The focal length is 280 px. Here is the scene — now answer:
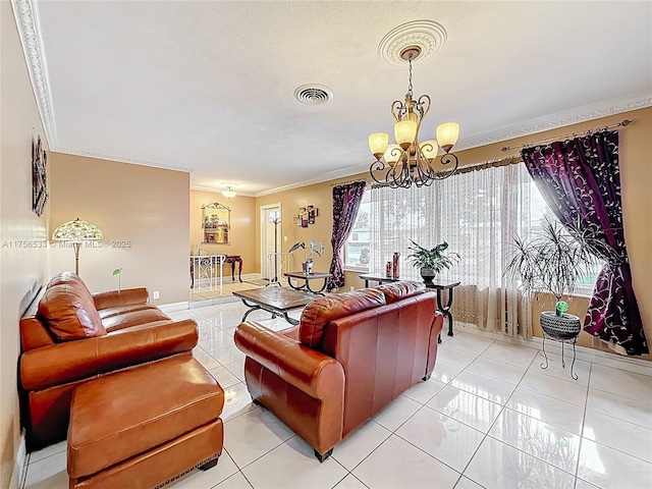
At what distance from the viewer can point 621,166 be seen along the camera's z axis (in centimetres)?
265

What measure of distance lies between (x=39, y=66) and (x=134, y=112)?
0.83 metres

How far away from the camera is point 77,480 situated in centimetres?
117

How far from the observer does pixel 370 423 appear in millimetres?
1938

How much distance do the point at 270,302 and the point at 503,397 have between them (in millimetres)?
2408

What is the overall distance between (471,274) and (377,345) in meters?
2.46

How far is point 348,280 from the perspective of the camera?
5371 millimetres

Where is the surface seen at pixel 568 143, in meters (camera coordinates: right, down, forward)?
(2.56, -1.07, 2.91)

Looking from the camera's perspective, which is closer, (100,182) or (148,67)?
(148,67)

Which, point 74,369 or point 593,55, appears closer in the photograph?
point 74,369

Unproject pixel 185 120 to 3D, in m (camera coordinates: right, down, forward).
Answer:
(-1.54, -1.36, 3.04)

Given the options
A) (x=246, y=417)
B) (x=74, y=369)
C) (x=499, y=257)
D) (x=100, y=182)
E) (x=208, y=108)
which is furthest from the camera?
(x=100, y=182)

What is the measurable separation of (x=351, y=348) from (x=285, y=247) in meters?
5.46

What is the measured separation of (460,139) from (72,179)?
17.9 ft

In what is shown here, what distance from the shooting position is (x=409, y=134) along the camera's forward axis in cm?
192

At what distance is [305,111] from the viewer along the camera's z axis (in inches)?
112

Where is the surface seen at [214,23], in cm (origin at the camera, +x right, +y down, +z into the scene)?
(-68, -135, 169)

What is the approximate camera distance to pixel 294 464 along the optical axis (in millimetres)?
1584

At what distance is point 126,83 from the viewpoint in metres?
2.31

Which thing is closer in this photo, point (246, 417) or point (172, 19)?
point (172, 19)

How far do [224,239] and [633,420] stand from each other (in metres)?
7.41

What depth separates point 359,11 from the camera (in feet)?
5.23

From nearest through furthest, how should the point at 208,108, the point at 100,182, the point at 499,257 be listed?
the point at 208,108 < the point at 499,257 < the point at 100,182
